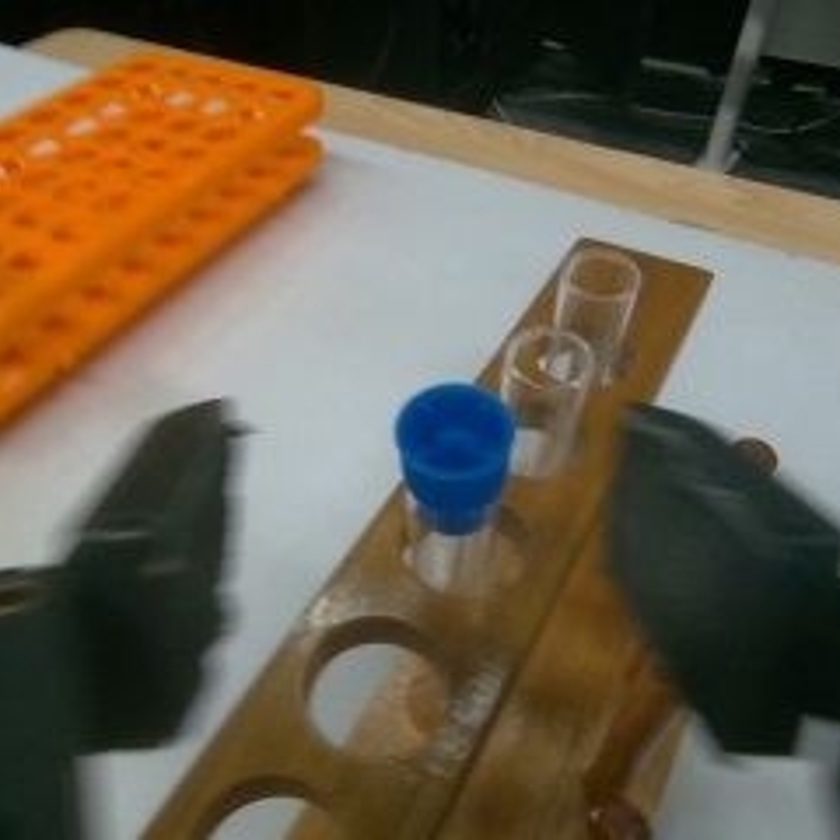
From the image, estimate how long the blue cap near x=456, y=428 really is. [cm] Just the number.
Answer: 2
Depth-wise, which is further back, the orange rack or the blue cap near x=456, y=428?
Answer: orange rack
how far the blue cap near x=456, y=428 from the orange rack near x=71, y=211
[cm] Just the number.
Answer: 24
